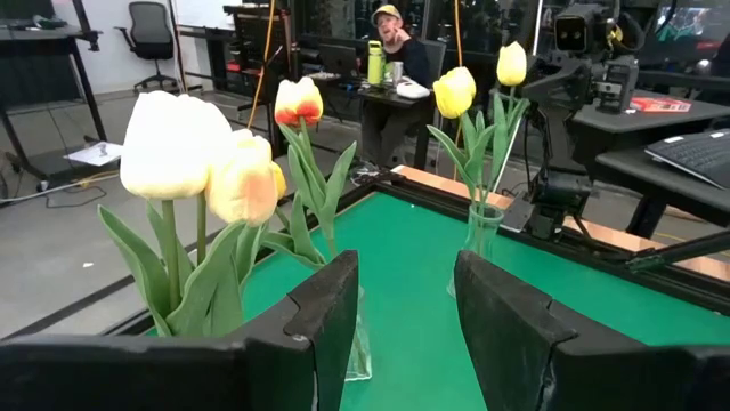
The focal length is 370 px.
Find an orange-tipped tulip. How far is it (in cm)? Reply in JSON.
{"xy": [298, 97], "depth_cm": 32.3}
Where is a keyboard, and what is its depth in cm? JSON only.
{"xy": [696, 153], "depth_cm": 88.4}
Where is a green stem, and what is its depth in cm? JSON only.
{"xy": [168, 207], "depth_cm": 16.4}
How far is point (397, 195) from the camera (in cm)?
82.6
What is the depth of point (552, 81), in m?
0.46
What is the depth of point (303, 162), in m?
0.34
